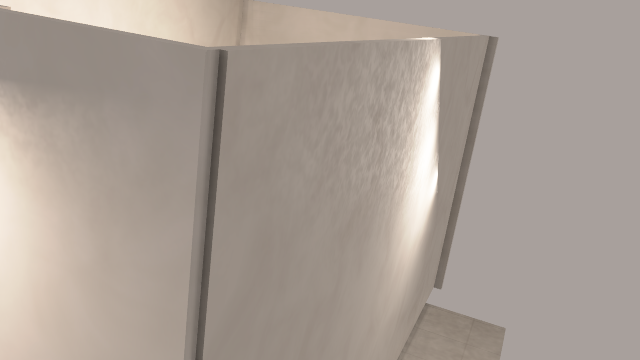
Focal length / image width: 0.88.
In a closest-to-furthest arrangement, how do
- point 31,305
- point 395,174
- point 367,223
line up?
point 31,305 → point 367,223 → point 395,174

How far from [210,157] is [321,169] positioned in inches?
25.75

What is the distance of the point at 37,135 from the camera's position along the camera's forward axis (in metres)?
1.321

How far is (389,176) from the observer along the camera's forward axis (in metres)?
2.745

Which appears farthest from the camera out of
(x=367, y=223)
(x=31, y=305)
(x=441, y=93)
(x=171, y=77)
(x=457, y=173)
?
(x=457, y=173)

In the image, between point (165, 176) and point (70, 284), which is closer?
point (165, 176)

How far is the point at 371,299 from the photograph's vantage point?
306.1 centimetres

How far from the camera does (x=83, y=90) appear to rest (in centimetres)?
123.5

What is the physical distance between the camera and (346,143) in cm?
198.9

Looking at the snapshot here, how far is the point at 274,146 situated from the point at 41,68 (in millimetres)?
564

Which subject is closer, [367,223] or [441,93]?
[367,223]

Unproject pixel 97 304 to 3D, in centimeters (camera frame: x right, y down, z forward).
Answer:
(-54.5, 30.5, 137.8)

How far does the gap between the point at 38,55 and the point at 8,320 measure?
74.5cm

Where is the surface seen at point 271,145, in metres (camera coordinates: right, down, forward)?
(-0.123, -0.087, 1.423)

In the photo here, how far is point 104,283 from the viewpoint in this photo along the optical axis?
1.351m

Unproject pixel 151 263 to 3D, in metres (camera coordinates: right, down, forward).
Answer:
(-0.383, 0.190, 1.278)

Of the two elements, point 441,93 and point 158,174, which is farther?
point 441,93

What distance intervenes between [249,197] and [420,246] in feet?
10.212

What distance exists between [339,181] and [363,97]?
1.045 feet

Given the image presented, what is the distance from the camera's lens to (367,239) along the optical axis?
263.6cm

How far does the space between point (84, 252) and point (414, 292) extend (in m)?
3.618

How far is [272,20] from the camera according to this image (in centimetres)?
593.4

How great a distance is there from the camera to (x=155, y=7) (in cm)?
475.7
